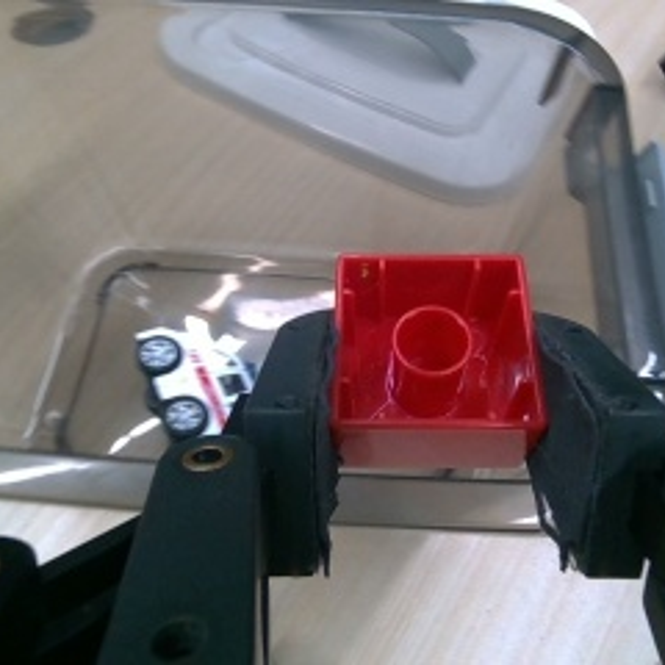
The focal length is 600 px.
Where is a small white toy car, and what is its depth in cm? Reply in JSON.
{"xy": [195, 367], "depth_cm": 23.0}
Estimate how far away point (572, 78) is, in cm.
19.1
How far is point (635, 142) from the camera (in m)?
0.34
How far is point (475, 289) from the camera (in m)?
0.12
